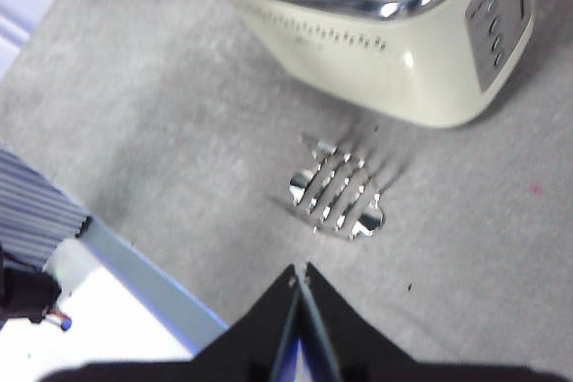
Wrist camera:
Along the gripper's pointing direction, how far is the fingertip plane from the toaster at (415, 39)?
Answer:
19.9 cm ahead.
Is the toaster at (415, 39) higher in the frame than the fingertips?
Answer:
Yes.
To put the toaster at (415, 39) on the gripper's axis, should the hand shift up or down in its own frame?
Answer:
Go up.
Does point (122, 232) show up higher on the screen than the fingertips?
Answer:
Yes.
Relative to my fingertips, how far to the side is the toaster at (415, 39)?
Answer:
Looks like 7.4 cm right.
